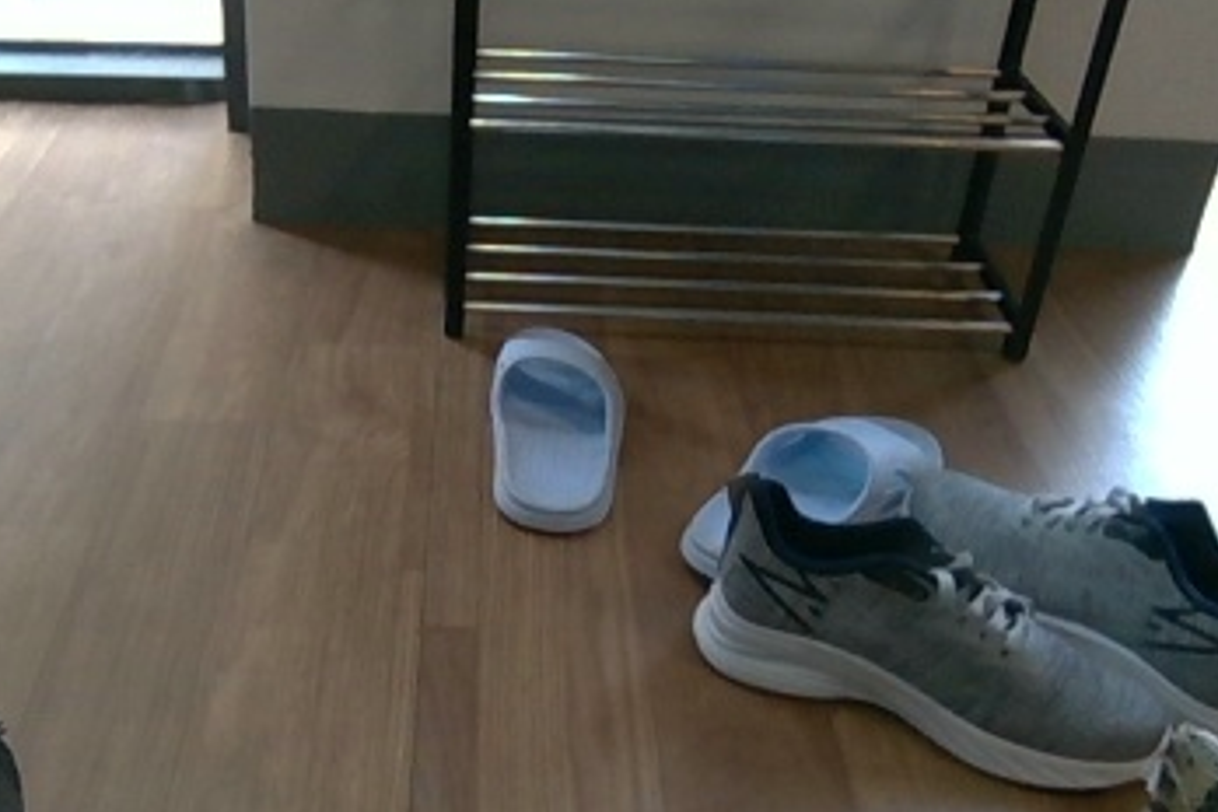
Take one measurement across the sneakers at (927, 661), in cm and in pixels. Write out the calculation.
Real size ~ 10.0 cm
Endpoints: (906, 721), (967, 554)
Size in the image = sqrt((967 - 906)**2 + (721 - 554)**2) = 178 px
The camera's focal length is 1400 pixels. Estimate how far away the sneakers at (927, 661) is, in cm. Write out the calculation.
Distance = focal length * real size / size in the image = 1400 * 10.0 / 178 = 78.7 cm
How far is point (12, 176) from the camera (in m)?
1.52
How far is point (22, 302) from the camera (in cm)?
126.0
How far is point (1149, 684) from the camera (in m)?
0.76
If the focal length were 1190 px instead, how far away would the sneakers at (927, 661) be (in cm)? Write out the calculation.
Distance = focal length * real size / size in the image = 1190 * 10.0 / 178 = 66.9 cm
